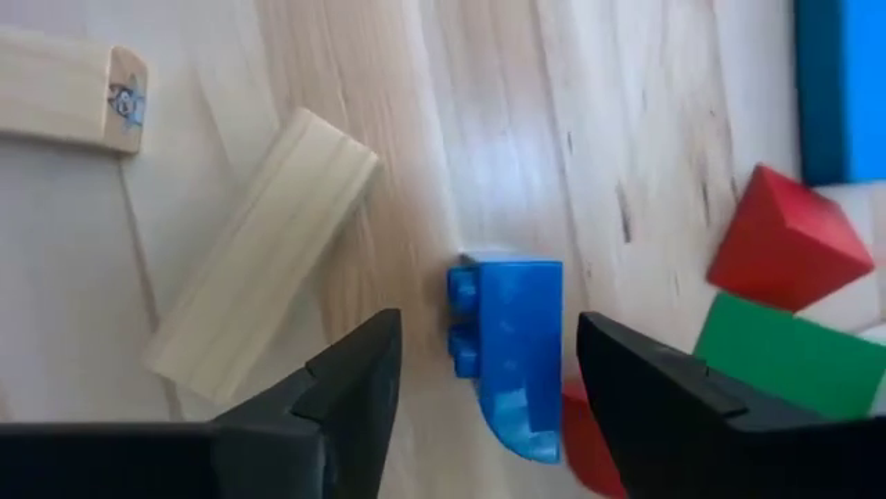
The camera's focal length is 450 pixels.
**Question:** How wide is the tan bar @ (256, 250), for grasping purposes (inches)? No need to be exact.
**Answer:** My estimate is 1 in.

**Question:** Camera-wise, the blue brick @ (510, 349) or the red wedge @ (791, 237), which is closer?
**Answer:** I'd say the blue brick.

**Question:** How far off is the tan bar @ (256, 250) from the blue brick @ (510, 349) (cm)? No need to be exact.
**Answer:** Somewhere around 7 cm.

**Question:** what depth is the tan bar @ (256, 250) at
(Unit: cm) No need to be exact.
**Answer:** Roughly 11 cm.

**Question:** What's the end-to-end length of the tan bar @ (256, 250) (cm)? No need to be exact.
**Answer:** My estimate is 8 cm.

